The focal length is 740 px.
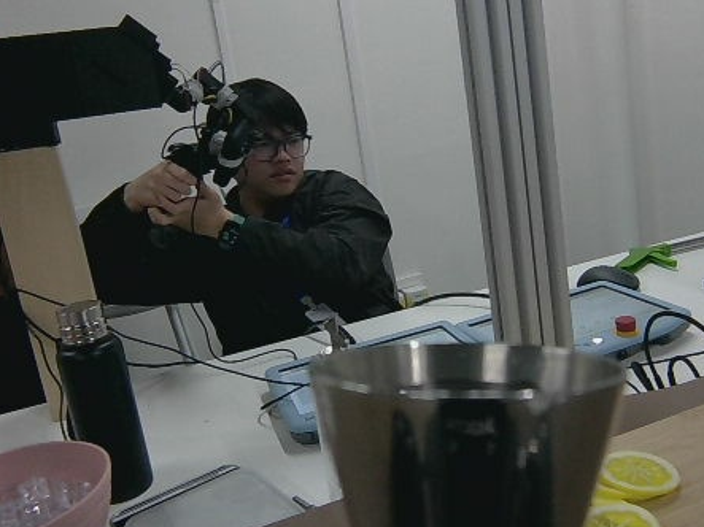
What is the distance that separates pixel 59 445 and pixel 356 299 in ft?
2.544

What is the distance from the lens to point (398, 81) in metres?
2.652

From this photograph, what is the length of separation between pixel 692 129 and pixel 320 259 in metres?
1.627

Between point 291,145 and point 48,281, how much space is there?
677mm

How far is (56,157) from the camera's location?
3.473 feet

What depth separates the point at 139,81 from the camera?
1072mm

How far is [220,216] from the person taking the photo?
133.2 cm

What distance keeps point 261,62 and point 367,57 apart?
382 millimetres

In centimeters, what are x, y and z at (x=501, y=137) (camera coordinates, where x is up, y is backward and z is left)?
(9.9, -56.9, -11.7)

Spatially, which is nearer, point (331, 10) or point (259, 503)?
point (259, 503)

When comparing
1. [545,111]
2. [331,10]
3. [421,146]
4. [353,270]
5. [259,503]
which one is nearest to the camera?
[545,111]

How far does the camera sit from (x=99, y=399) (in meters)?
0.835

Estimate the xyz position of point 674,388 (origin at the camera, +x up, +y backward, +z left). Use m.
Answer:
(-0.118, -0.690, -0.305)

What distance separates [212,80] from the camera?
1.219 meters

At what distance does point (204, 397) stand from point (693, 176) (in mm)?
1943

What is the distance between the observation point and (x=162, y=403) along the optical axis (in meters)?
1.133

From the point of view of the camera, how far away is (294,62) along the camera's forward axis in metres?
2.524

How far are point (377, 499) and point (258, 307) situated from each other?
1.336 metres

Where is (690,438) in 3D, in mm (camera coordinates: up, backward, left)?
(-139, -576, -267)

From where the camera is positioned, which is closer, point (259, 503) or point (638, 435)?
point (638, 435)

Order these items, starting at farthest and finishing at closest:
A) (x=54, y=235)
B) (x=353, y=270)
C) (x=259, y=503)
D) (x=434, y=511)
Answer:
1. (x=353, y=270)
2. (x=54, y=235)
3. (x=259, y=503)
4. (x=434, y=511)

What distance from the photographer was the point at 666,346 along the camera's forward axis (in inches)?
40.13

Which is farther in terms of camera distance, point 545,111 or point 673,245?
point 673,245
